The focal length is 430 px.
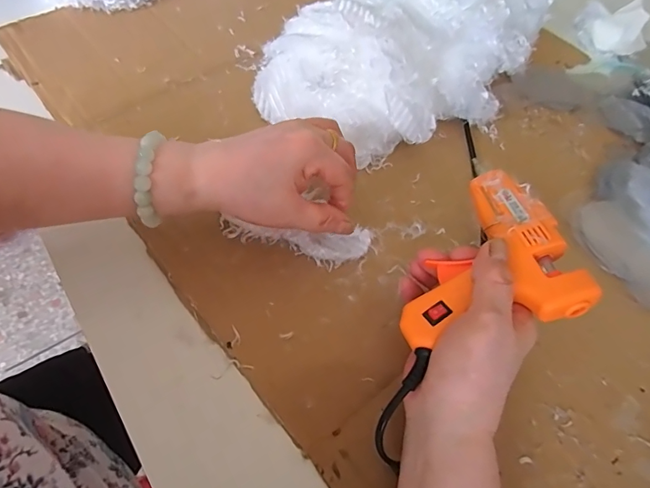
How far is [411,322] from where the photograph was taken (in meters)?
0.269

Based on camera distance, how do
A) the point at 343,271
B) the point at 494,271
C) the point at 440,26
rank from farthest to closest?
1. the point at 440,26
2. the point at 343,271
3. the point at 494,271

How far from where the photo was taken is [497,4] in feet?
1.402

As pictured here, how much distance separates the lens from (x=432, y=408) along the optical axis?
238 millimetres

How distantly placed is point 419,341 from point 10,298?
1.245 metres

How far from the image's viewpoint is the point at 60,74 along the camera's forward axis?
434 mm

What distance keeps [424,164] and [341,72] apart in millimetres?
115

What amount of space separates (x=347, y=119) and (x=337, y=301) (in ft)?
0.558

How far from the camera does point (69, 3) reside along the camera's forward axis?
0.484 metres

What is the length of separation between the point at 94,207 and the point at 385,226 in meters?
0.221

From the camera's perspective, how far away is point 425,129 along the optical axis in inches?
15.73

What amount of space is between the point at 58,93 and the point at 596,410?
537mm

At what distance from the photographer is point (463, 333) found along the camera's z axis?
0.240 m

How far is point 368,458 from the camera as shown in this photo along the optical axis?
0.271 meters

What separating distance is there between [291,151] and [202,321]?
0.138m

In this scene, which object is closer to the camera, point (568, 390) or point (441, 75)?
point (568, 390)

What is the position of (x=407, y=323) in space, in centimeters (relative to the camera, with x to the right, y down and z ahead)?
(5.1, 5.0, 27.0)

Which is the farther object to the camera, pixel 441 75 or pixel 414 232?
pixel 441 75

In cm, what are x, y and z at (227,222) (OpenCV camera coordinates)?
(-7.9, -1.8, 34.9)

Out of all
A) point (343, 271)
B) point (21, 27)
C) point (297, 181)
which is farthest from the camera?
point (21, 27)

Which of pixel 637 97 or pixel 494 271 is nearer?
pixel 494 271

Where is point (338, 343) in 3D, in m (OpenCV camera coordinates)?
(0.009, 0.071, 0.307)

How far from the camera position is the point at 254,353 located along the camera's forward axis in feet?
0.977
